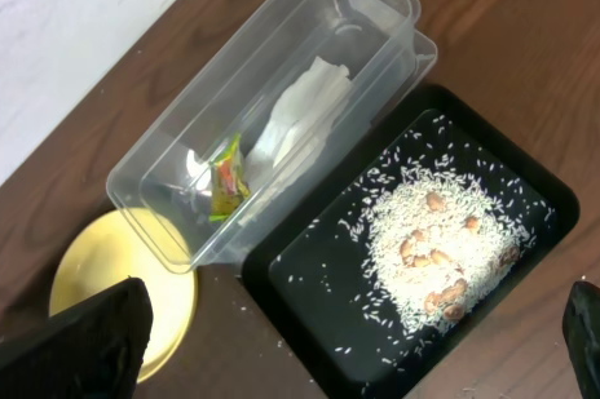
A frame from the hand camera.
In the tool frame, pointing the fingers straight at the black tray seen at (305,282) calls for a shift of 1.9 inches left and 8.3 inches down.
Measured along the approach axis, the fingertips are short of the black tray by 10.3 inches.
